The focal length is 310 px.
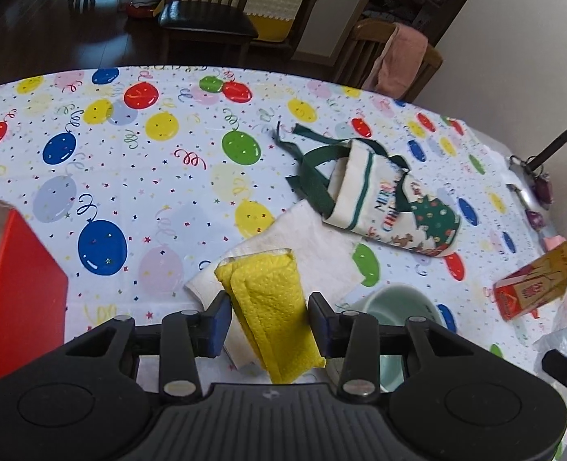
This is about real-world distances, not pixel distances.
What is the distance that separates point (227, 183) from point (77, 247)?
0.504 feet

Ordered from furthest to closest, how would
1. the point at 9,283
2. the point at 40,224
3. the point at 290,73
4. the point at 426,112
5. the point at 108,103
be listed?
the point at 290,73 > the point at 426,112 > the point at 108,103 > the point at 40,224 > the point at 9,283

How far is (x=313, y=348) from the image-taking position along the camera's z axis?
6.01 inches

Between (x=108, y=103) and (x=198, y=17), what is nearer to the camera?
(x=108, y=103)

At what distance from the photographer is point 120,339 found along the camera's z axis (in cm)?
7.6

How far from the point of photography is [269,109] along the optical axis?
14.53 inches

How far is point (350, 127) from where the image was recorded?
1.341 feet

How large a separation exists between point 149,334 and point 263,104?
1.128 feet

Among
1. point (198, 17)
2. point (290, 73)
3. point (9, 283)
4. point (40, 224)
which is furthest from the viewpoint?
point (290, 73)

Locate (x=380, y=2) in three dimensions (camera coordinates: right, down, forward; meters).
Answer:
(1.032, -2.329, 2.378)

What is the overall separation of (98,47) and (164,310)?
1957mm

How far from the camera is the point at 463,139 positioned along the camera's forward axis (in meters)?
0.55

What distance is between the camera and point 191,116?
0.32 metres

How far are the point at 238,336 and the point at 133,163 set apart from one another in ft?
0.62

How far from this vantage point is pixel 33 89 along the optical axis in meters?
0.26

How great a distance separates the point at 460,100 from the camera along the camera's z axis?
0.87 meters

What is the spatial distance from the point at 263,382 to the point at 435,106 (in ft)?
3.67

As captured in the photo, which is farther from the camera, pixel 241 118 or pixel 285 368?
pixel 241 118

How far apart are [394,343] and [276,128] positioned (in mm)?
312

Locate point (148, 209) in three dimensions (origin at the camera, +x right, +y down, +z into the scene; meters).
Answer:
(-0.119, -0.018, 0.251)

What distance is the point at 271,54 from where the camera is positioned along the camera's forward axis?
176.7 centimetres

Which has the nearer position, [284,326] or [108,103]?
[284,326]

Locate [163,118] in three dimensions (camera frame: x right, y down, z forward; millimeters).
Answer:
(-132, -125, 306)
